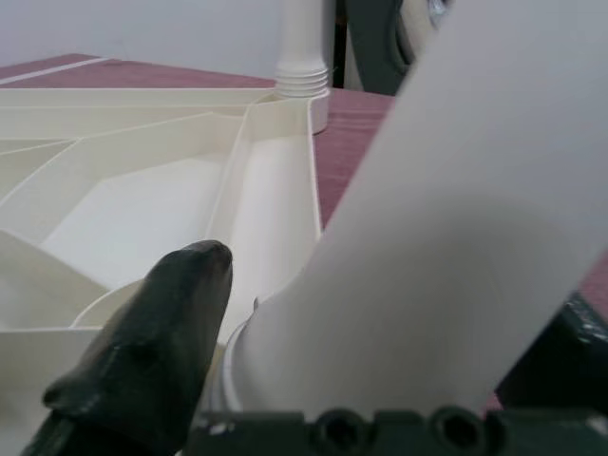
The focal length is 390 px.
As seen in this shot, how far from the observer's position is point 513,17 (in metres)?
0.062

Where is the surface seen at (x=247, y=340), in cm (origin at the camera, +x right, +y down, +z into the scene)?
(-1.2, 2.4, 8.0)

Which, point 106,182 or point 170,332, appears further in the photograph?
point 106,182

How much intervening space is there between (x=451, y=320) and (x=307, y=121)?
0.905 ft

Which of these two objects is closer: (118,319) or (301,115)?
(118,319)

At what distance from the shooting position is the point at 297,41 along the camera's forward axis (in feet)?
1.151

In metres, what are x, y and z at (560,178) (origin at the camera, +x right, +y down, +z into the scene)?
(0.042, -0.008, 0.064)

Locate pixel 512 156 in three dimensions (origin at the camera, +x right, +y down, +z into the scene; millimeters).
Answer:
(34, -11, 64)

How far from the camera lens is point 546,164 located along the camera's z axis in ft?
0.209

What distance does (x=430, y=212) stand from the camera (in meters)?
0.066

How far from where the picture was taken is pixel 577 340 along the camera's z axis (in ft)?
0.215

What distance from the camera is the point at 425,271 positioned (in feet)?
0.220

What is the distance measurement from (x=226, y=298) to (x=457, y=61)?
73 mm

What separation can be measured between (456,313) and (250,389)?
0.137 feet

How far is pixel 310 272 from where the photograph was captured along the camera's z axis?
74mm

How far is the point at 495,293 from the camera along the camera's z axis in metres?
0.067

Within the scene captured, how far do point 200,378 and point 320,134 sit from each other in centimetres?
31.9

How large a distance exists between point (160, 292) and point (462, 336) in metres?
0.054

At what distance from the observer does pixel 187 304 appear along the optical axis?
0.223 feet

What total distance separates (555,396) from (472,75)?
57 millimetres

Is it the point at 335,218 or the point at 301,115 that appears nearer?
the point at 335,218
